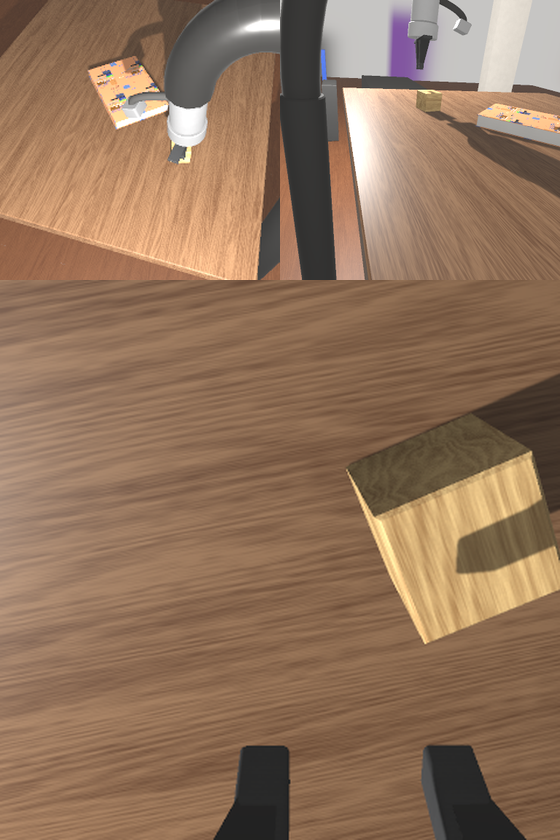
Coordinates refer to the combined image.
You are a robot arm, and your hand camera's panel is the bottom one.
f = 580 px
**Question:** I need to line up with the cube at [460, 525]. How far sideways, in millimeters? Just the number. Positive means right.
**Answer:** 29

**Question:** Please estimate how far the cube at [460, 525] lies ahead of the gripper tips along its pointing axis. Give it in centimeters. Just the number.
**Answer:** 4.5

